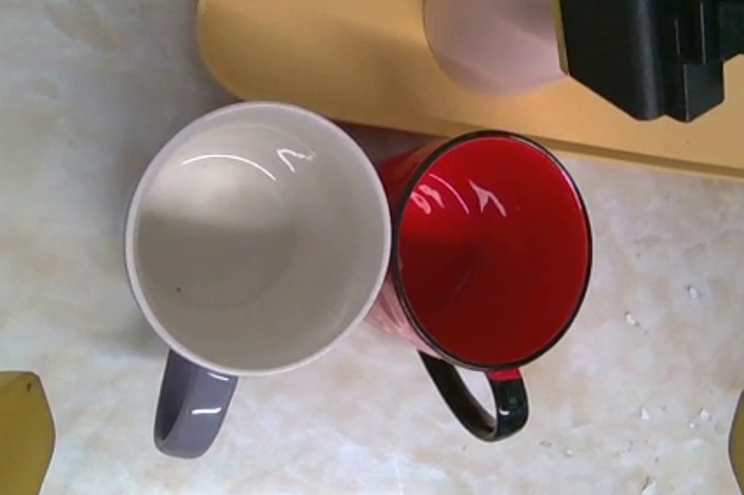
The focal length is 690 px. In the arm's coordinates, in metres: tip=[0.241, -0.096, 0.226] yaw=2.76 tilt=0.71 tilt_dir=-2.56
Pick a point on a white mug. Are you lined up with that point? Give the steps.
White mug: pixel (258, 232)
Where the gripper would land, going straight down: (168, 296)
Offset right in the image ≈ 0.039 m
Offset up in the image ≈ 0.025 m
Image right, in the arm's axes = (cos(yaw), sin(yaw)) = (cos(2.76), sin(2.76)) = (-0.928, 0.372)
Image up, in the arm's axes = (-sin(yaw), cos(yaw)) = (-0.372, -0.928)
Move = offset right · image right + offset up · image up = 0.039 · (-0.928, 0.372) + 0.025 · (-0.372, -0.928) = (-0.045, -0.009) m
Goal = tip + move = (0.241, -0.096) + (-0.045, -0.009) = (0.196, -0.105) m
Distance to move = √((-0.045)² + (-0.009)²) = 0.046 m
Lined up (within 0.02 m)? 0.046 ≥ 0.02, so no
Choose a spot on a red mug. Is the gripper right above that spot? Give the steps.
Red mug: pixel (493, 246)
Where the gripper would land, going straight down: (168, 296)
Offset right in the image ≈ 0.144 m
Offset up in the image ≈ 0.020 m
Image right, in the arm's axes = (cos(yaw), sin(yaw)) = (cos(2.76), sin(2.76)) = (-0.928, 0.372)
Image up, in the arm's axes = (-sin(yaw), cos(yaw)) = (-0.372, -0.928)
Move = offset right · image right + offset up · image up = 0.144 · (-0.928, 0.372) + 0.020 · (-0.372, -0.928) = (-0.141, 0.035) m
Goal = tip + move = (0.241, -0.096) + (-0.141, 0.035) = (0.100, -0.061) m
Distance to move = √((-0.141)² + 0.035²) = 0.145 m
Lined up (within 0.02 m)? 0.145 ≥ 0.02, so no
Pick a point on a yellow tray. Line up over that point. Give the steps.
Yellow tray: pixel (295, 33)
Where the gripper would land, going straight down: (168, 296)
Offset right in the image ≈ 0.054 m
Offset up in the image ≈ 0.116 m
Image right, in the arm's axes = (cos(yaw), sin(yaw)) = (cos(2.76), sin(2.76)) = (-0.928, 0.372)
Image up, in the arm's axes = (-sin(yaw), cos(yaw)) = (-0.372, -0.928)
Move = offset right · image right + offset up · image up = 0.054 · (-0.928, 0.372) + 0.116 · (-0.372, -0.928) = (-0.093, -0.088) m
Goal = tip + move = (0.241, -0.096) + (-0.093, -0.088) = (0.148, -0.184) m
Distance to move = √((-0.093)² + (-0.088)²) = 0.128 m
Lined up before the move (within 0.02 m)? 0.128 ≥ 0.02, so no
